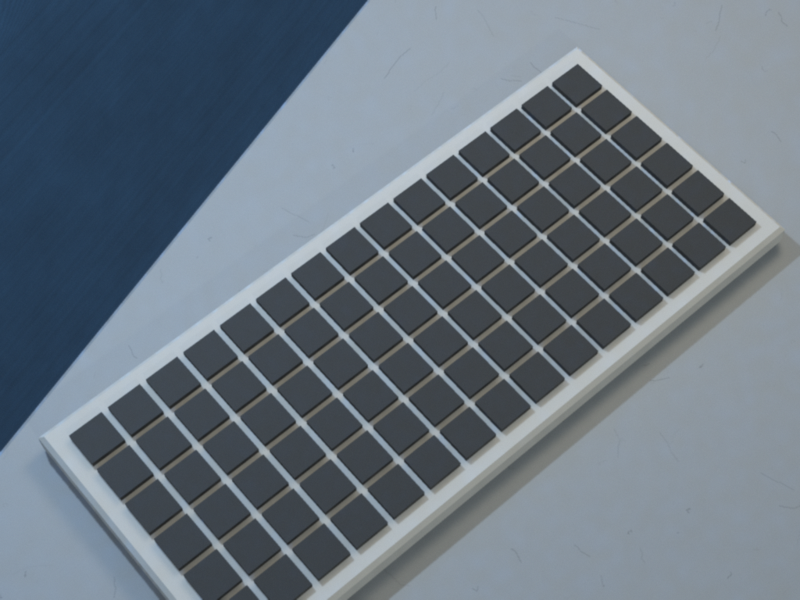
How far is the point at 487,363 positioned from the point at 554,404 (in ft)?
0.104

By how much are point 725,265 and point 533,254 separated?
0.082m

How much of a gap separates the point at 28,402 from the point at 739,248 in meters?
0.752

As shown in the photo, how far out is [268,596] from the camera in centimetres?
58.2

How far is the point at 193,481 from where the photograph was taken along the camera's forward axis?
1.980 ft

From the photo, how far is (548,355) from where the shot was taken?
2.077 feet

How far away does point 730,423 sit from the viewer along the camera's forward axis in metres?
0.634

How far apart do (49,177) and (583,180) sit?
1.791 ft

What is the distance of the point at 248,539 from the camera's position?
592 mm

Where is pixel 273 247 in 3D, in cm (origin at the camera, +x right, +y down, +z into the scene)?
(-5.6, -2.3, 67.4)

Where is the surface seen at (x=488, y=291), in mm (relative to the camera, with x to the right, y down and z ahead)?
(37, -3, 644)

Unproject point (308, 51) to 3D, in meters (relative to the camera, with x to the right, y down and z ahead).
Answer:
(-0.084, -0.227, 1.405)

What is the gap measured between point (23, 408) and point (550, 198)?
2.311 feet

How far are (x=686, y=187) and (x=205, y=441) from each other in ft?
0.772

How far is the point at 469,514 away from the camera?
0.615 metres

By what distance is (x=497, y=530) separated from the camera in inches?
24.10

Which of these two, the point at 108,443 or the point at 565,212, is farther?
the point at 565,212

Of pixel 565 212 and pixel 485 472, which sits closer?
pixel 485 472

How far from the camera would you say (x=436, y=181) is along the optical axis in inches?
26.36

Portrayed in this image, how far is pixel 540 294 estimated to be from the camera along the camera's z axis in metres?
0.643
